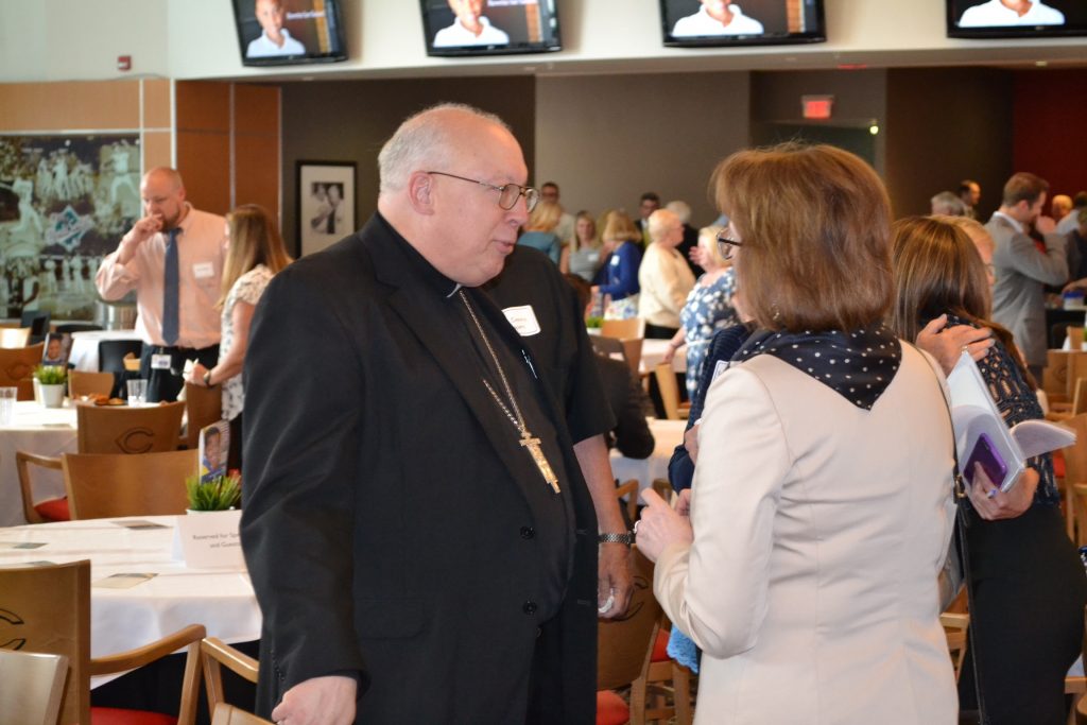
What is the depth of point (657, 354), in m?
9.102
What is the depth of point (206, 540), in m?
3.455
